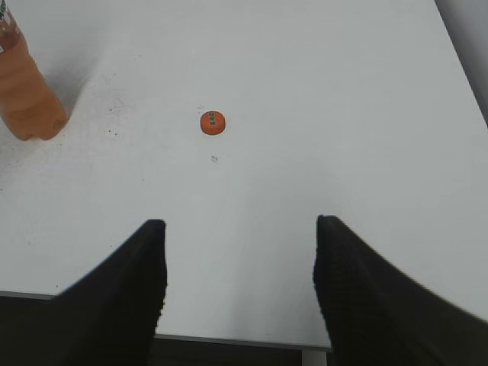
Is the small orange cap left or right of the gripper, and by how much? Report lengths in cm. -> left by 2.9
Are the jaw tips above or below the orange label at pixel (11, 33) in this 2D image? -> Below
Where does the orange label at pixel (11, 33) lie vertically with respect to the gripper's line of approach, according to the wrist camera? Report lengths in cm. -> up by 4.3
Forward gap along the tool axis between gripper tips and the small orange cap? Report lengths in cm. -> 32.0
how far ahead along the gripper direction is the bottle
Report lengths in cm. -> 30.0
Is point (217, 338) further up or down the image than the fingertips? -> Down
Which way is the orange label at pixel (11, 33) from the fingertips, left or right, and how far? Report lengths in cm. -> left by 20.8
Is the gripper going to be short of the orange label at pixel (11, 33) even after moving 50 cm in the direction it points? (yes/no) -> No
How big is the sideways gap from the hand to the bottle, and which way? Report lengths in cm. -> left by 21.8
